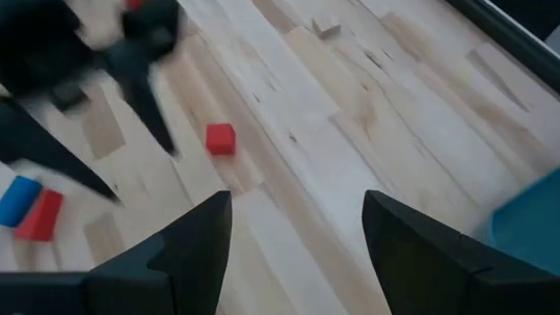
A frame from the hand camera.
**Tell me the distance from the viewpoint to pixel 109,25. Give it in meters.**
0.533 m

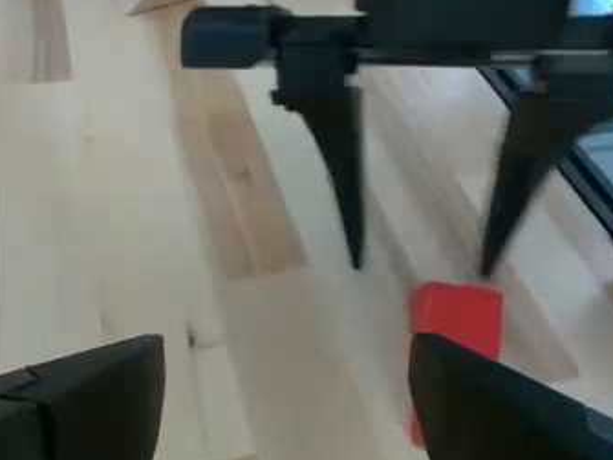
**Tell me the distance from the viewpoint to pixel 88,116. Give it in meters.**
0.307 m

